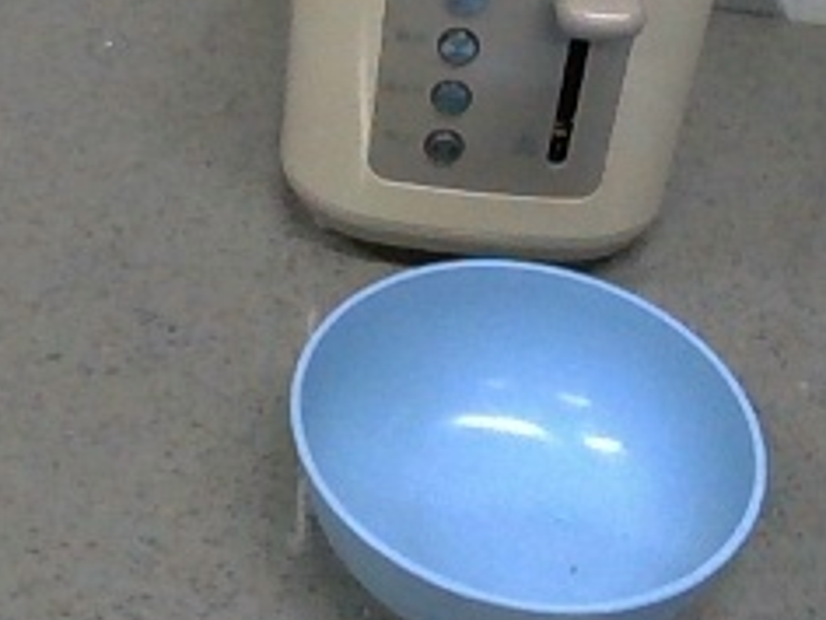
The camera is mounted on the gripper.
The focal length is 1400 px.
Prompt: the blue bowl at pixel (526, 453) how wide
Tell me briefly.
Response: Close to 13.5 centimetres.

